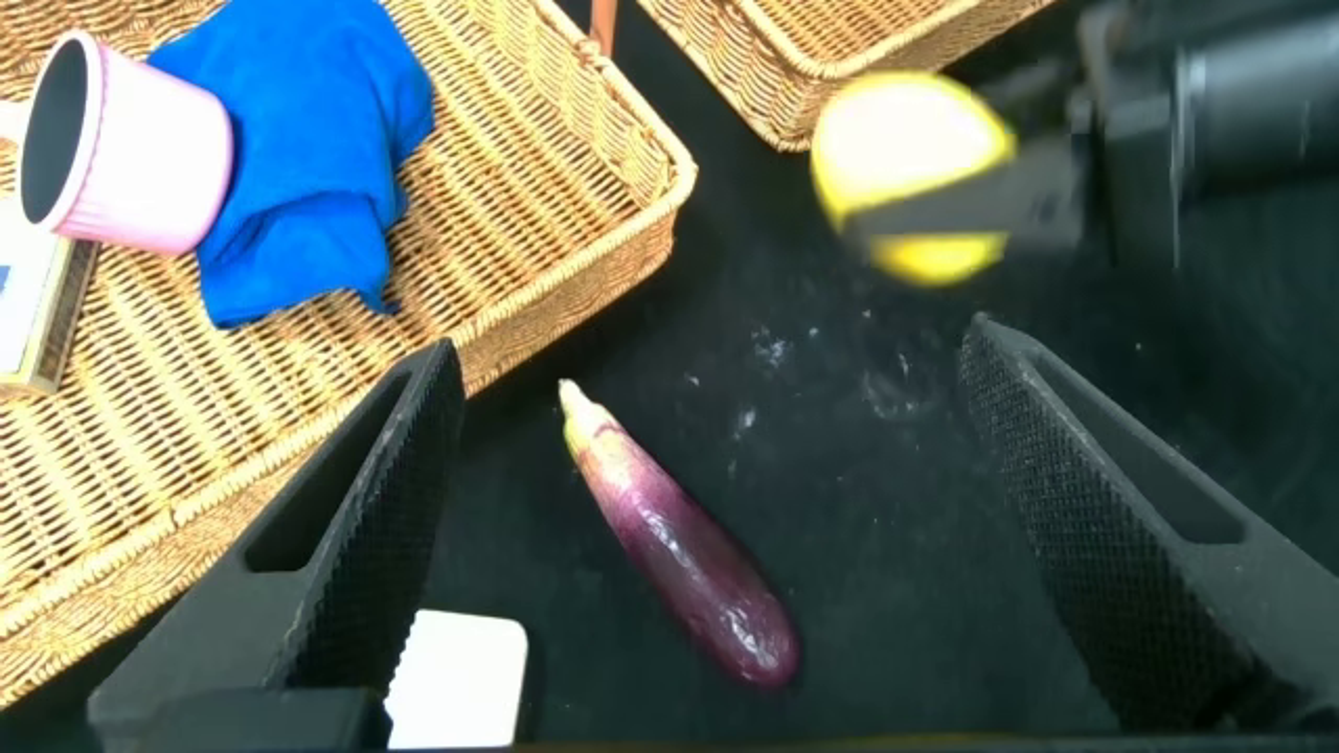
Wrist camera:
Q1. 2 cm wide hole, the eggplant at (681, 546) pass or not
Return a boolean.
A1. False

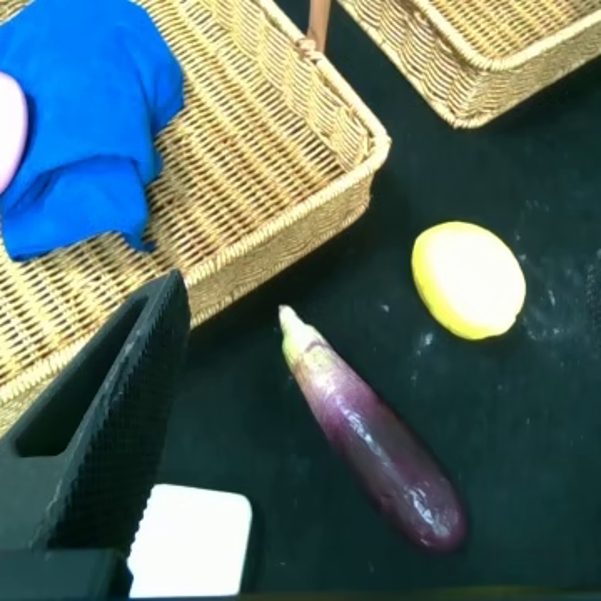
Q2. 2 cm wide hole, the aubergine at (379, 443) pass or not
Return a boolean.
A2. False

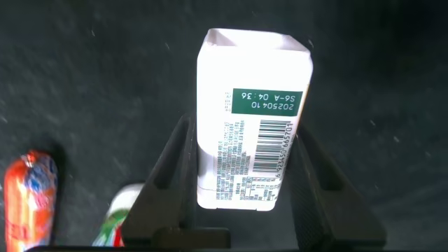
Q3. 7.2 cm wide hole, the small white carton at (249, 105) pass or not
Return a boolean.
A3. True

